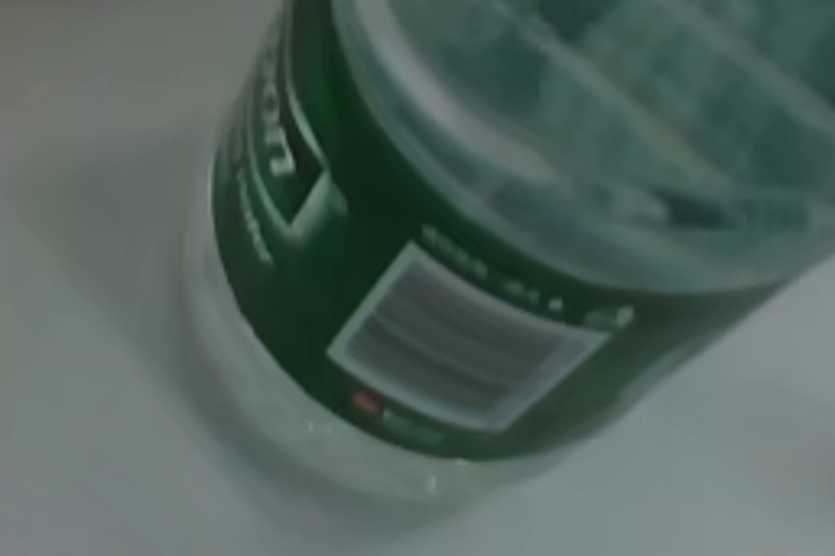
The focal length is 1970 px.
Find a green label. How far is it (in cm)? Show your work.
Location: (326, 274)
Endpoints: (242, 107), (621, 409)
Size in pixels = √((621 − 242)² + (409 − 107)²) = 485 px
Real size ≈ 5.2 cm
Distance from the camera = focal length × real size ÷ size in pixels = 1970 × 5.2 ÷ 485 = 21.1 cm
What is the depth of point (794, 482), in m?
0.267
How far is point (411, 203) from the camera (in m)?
0.184
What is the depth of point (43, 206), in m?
0.253
